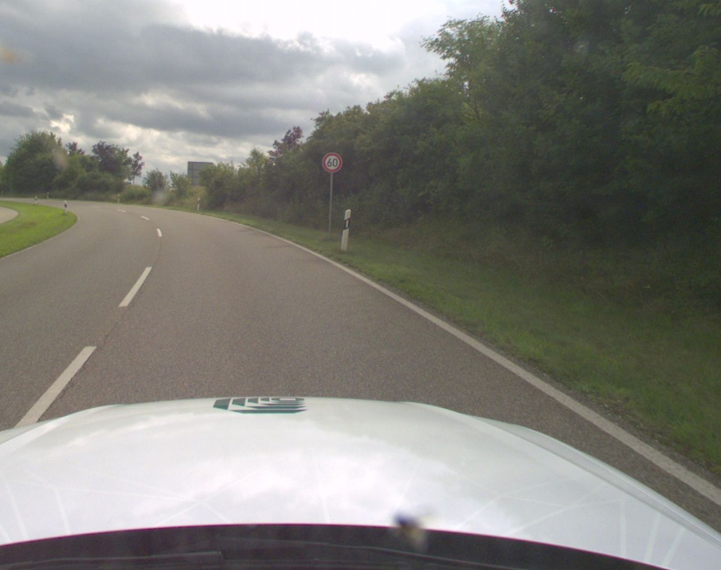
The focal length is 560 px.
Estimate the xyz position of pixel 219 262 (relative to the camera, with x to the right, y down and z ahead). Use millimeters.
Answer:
(-2981, -435, 11483)

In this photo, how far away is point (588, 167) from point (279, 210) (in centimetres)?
2089

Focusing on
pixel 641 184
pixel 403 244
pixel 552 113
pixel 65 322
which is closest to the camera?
pixel 65 322

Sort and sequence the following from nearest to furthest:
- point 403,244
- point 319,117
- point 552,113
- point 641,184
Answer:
point 641,184 → point 552,113 → point 403,244 → point 319,117

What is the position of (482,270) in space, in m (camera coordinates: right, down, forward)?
(2.31, -0.35, 11.87)

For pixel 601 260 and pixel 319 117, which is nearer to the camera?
pixel 601 260

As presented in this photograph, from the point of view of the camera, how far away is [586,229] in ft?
36.3

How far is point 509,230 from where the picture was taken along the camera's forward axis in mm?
13781

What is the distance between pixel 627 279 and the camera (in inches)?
362

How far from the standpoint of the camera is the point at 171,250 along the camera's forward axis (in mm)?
13861

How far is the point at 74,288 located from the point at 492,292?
658 centimetres

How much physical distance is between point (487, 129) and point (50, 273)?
10.7m

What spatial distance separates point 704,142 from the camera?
7.75 metres

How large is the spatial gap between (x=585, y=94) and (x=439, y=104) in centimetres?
714

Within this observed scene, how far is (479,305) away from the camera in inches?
289

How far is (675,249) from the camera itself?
9.75 metres

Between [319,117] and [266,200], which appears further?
[266,200]

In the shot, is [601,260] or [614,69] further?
[601,260]

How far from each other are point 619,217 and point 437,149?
19.1ft

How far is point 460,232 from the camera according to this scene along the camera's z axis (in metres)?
14.8

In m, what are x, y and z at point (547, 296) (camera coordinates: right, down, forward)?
(2.71, 0.10, 9.25)

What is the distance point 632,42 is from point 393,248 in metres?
8.02

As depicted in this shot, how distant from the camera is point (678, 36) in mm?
8317
